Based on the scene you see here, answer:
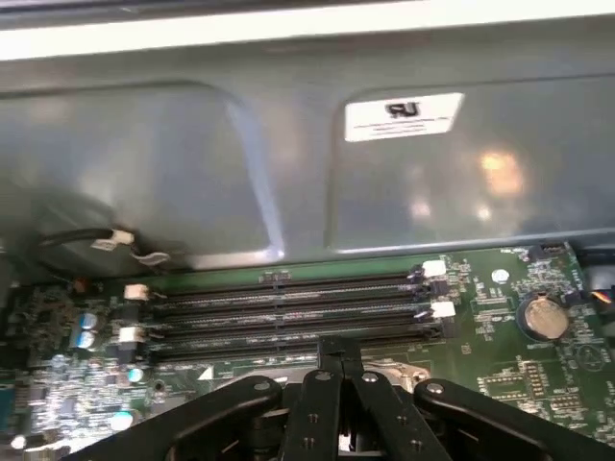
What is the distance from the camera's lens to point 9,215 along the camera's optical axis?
0.137 metres

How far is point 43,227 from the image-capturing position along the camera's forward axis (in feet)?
0.486

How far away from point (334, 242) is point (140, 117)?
0.350 ft

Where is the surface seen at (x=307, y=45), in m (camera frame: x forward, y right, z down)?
(0.079, 0.000, -0.039)

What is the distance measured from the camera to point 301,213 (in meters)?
0.152

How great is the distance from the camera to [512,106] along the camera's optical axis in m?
0.102

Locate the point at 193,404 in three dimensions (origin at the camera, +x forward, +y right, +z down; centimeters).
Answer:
(9.5, -2.9, 4.3)

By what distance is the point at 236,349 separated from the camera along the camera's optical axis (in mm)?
188

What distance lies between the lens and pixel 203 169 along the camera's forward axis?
0.125 meters

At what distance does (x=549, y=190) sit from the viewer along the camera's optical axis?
15.2 cm

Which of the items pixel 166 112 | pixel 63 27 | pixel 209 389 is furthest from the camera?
pixel 209 389

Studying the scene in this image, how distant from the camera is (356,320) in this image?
19.1 cm

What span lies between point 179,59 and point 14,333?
18.5 centimetres

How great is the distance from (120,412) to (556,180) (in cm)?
21.3

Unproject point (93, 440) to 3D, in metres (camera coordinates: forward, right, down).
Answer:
(0.174, -0.100, 0.096)

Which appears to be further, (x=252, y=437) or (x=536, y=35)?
(x=252, y=437)

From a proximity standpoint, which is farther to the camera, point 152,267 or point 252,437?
point 152,267

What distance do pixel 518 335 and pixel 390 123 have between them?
0.465 ft

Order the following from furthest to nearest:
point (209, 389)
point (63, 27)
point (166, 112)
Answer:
1. point (209, 389)
2. point (166, 112)
3. point (63, 27)

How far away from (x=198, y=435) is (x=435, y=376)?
13.0cm

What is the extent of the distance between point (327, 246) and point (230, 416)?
10.5 centimetres

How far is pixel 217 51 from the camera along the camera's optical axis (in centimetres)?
7.8

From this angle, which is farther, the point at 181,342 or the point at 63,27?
the point at 181,342
